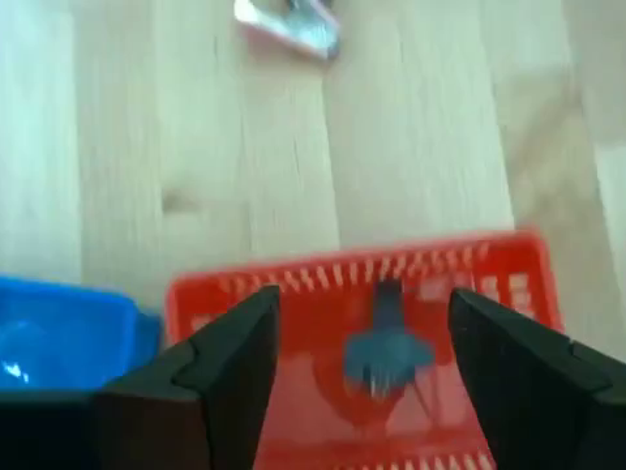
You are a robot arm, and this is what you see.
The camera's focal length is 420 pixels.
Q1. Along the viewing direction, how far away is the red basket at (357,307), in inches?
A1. approximately 8.6 inches

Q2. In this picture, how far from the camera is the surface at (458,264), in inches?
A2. approximately 7.9 inches

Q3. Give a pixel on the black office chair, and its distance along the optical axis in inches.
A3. I don't see a black office chair.

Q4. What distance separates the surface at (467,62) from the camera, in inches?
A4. approximately 9.1 inches

